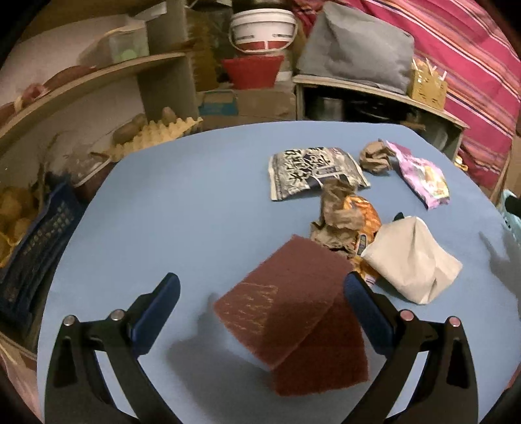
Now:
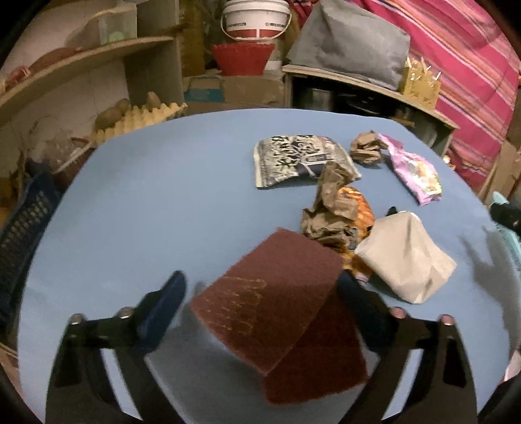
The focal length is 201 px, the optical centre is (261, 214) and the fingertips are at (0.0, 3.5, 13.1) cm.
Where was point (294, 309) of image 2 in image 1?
[301, 312]
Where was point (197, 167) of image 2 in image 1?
[215, 181]
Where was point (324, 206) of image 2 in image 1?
[326, 223]
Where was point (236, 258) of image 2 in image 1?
[254, 265]
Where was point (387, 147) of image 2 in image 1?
[395, 155]
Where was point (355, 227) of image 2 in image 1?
[363, 234]
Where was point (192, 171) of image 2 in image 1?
[210, 185]
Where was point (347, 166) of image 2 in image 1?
[357, 176]
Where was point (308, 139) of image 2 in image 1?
[319, 151]
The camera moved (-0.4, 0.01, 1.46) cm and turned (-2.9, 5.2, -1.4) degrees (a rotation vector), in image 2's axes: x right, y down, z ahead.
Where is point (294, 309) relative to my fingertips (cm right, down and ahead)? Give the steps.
In image 1: (301, 312)
Lens distortion: too large to triangulate
Depth ≈ 9.6 cm
Right of the camera ≈ 1.7 cm
Down from the camera ≈ 5.0 cm
Offset = (right, down, depth) − fingertips = (1.7, 5.0, 9.6) − (0.0, 3.5, 13.1) = (1.7, 1.5, -3.5) cm
Is that point where the fingertips would close? maybe
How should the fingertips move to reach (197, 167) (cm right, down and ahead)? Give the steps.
In image 1: (215, 181)
Lens distortion: small
Corrected for the turn = (215, 181) rotated by (2.9, -5.2, 1.4) degrees = (196, 168)
Parallax in x = 196 − 197 = -1 px, too small to triangulate
Depth ≈ 22.6 cm
Right of the camera ≈ -7.5 cm
Down from the camera ≈ -5.6 cm
Offset = (right, down, depth) − fingertips = (-7.5, -5.6, 22.6) − (0.0, 3.5, 13.1) = (-7.5, -9.1, 9.5) cm
Is that point where the fingertips would close? no
